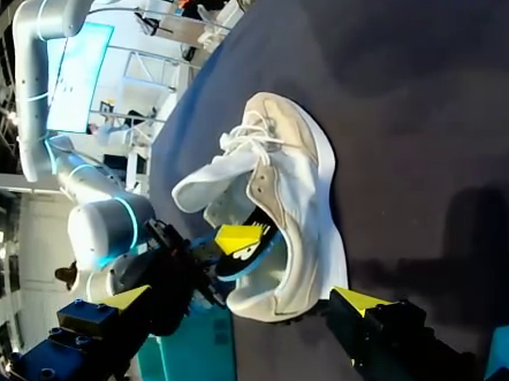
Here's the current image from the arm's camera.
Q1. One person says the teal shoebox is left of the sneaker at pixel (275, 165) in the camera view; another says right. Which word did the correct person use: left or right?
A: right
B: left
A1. B

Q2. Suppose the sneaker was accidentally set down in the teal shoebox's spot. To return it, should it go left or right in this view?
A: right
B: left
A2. A

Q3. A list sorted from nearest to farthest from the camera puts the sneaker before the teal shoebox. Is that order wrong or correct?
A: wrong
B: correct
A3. B

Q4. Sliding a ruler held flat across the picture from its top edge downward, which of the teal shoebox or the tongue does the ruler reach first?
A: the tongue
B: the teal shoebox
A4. A

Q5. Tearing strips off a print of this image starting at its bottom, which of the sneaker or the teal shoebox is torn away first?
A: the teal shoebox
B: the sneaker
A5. A

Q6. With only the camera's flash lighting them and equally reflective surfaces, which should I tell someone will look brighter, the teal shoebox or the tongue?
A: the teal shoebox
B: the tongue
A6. B

